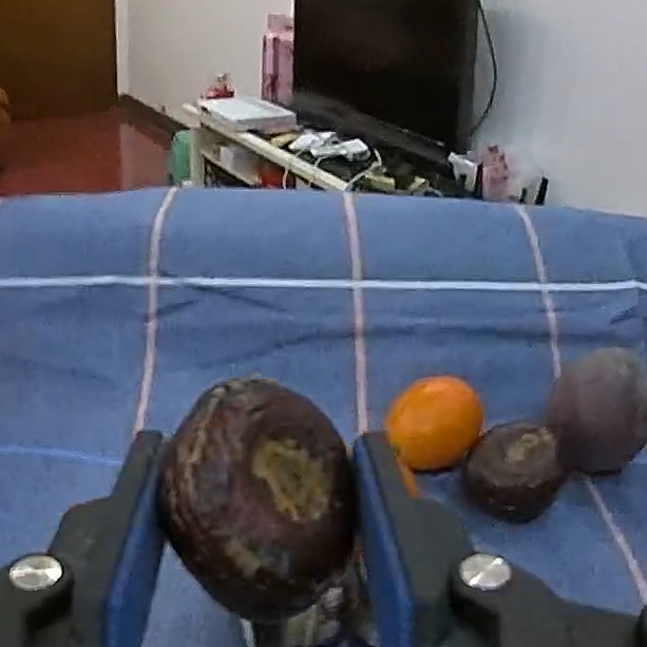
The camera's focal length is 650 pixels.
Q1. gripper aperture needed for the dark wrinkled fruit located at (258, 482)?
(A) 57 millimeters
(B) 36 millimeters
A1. B

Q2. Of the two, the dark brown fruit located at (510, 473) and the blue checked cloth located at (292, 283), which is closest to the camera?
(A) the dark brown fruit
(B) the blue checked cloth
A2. A

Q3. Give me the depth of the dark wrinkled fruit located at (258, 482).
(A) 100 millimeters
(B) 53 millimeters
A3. A

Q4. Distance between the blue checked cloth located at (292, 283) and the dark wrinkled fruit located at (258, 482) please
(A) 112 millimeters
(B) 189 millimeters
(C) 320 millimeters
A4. B

